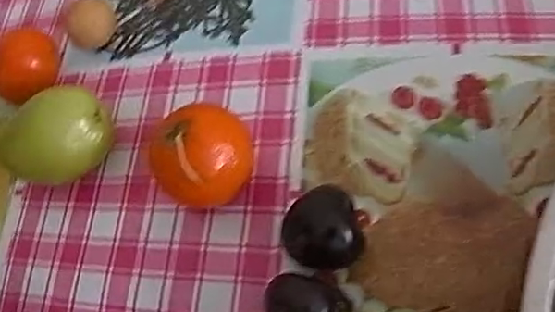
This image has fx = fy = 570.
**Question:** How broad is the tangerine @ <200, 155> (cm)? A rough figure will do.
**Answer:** I'd estimate 4 cm.

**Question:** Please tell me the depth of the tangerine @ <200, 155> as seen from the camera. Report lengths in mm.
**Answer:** Roughly 186 mm from the viewpoint.

